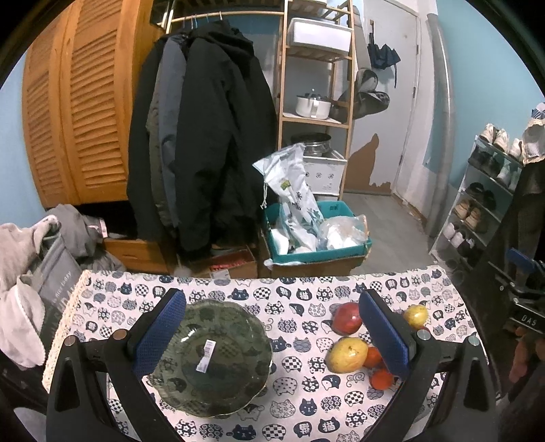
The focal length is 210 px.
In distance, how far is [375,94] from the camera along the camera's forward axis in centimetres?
67.5

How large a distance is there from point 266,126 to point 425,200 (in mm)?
1589

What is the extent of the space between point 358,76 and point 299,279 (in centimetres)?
83.9

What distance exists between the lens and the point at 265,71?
0.820 metres

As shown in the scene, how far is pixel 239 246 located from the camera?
0.905 meters

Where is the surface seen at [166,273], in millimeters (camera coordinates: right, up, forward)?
(-496, -211, 892)

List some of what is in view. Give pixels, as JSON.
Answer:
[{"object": "glass plate", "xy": [211, 357]}]

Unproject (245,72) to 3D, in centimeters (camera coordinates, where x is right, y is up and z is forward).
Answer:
(-10.0, 60.6, 63.6)

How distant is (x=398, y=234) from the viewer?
1.338 meters

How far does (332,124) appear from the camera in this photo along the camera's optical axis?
73.2 cm

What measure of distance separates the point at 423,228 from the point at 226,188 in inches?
62.90

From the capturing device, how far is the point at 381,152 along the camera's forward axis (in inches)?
62.20

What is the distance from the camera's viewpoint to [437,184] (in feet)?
3.879

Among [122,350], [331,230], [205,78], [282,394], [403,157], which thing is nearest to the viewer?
[122,350]

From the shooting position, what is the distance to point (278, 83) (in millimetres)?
671

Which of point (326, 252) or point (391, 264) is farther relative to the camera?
point (391, 264)

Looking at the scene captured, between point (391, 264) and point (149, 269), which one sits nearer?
point (149, 269)

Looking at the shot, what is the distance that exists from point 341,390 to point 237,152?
657 mm
